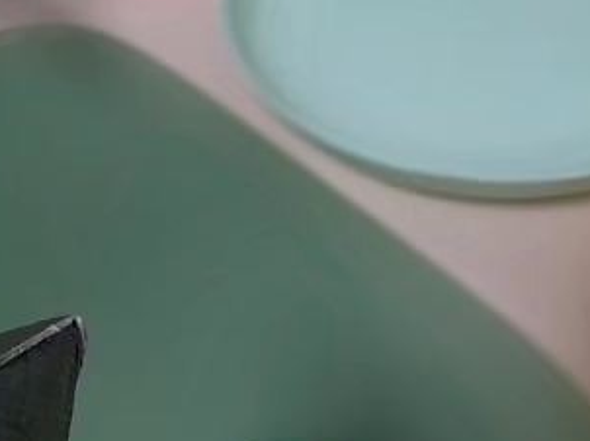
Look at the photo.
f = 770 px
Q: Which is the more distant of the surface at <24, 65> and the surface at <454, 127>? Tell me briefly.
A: That would be the surface at <24, 65>.
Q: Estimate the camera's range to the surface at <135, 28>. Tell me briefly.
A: Close to 323 mm.
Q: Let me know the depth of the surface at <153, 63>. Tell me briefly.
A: About 306 mm.
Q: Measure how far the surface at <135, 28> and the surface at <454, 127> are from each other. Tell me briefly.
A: It comes to 140 mm.
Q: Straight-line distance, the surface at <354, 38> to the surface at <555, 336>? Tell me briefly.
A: It's about 146 mm.
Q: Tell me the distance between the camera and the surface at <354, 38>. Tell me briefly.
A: It's about 306 mm away.
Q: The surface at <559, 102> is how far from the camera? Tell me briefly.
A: Close to 270 mm.
